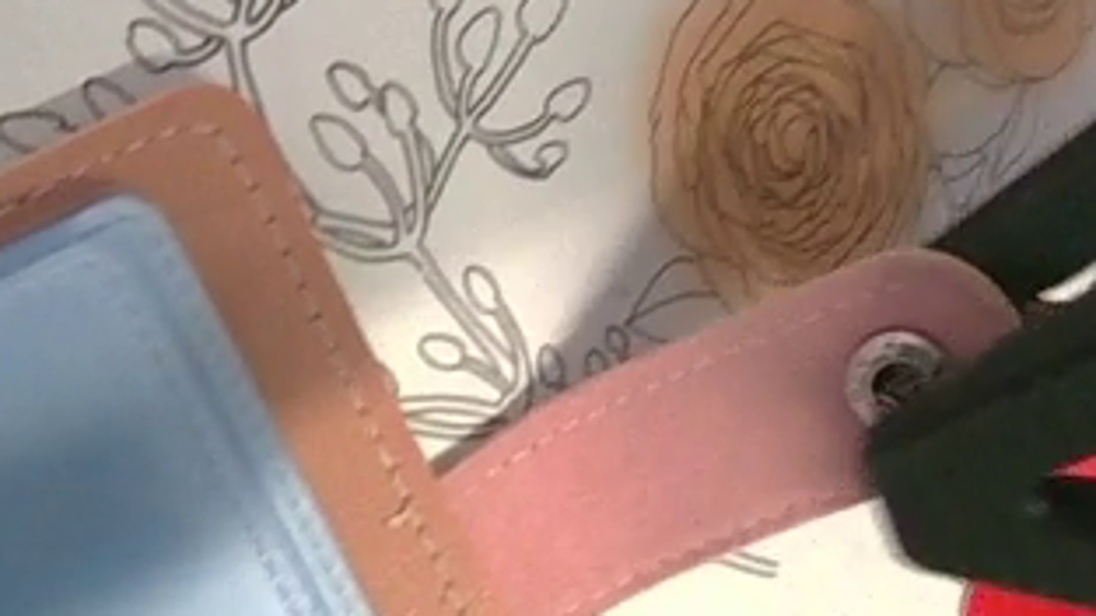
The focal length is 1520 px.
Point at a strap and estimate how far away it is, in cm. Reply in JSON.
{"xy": [667, 505], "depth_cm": 14.5}
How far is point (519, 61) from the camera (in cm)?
13.8
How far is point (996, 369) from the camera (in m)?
0.130
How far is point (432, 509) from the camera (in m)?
0.133
